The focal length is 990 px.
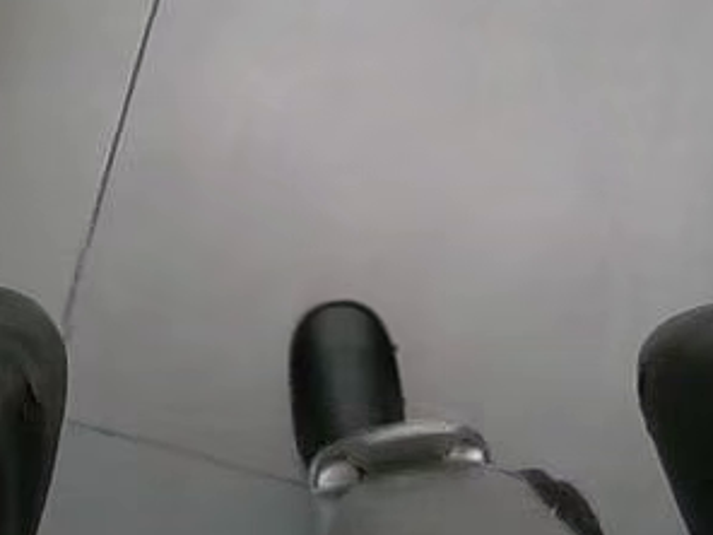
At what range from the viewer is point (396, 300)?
0.638 meters

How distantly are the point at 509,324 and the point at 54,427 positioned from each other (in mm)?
564

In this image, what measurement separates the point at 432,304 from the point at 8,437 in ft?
1.860

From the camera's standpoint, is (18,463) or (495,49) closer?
(18,463)

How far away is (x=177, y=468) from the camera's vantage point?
63.2cm

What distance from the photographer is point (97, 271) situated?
0.620 meters

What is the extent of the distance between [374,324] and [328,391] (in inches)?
2.27

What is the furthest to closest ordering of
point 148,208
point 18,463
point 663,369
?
point 148,208 → point 663,369 → point 18,463

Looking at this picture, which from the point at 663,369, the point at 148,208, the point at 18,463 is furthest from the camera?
the point at 148,208

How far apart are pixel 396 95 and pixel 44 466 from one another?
554 mm

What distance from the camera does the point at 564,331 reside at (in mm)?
649

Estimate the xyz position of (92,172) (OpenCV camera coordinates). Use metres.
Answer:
(-0.168, -0.060, 0.616)

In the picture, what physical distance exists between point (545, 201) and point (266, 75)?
0.196 meters

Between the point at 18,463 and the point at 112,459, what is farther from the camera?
the point at 112,459

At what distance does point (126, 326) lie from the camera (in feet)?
2.046

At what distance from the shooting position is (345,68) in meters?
0.624

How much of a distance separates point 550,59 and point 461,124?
70 millimetres

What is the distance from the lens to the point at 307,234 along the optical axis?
0.631 meters

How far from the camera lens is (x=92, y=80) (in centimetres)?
61.2

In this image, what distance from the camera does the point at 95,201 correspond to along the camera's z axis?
2.025ft

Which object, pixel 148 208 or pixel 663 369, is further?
pixel 148 208

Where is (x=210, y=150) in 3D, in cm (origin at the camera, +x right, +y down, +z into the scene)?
(-9.3, -7.4, 62.1)

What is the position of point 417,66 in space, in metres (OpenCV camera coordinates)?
(0.038, -0.127, 0.628)
